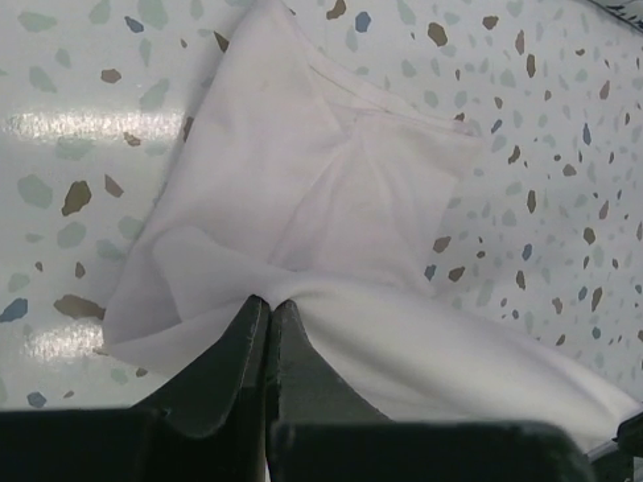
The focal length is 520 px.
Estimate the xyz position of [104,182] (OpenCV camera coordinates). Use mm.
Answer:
(-118, -32, 274)

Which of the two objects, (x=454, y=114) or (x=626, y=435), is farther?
(x=454, y=114)

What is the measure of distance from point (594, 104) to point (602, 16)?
87 millimetres

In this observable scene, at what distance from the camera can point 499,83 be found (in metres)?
0.432

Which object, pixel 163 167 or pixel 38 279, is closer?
pixel 38 279

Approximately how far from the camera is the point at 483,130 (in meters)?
0.427

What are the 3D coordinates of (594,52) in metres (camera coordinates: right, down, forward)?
(0.265, -0.184, 0.501)

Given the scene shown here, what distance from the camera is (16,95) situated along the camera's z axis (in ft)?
0.811

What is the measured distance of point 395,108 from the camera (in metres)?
0.373

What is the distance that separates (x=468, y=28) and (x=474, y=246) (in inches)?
6.92

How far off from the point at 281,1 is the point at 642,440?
0.313 meters

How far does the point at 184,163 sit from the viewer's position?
0.290 metres

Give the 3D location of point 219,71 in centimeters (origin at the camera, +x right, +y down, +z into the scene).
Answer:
(-5.9, -9.8, 29.4)

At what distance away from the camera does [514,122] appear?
0.447 meters

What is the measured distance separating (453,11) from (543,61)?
116 mm

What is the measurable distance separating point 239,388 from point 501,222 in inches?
15.90

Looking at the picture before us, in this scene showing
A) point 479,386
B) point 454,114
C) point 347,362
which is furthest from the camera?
point 454,114

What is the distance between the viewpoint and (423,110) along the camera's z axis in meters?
0.390

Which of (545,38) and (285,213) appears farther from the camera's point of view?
(545,38)

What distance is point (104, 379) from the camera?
283 mm

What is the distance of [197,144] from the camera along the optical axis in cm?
29.3

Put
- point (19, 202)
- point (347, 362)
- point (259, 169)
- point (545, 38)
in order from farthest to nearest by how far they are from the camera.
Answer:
point (545, 38), point (259, 169), point (19, 202), point (347, 362)

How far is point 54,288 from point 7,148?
0.247 feet
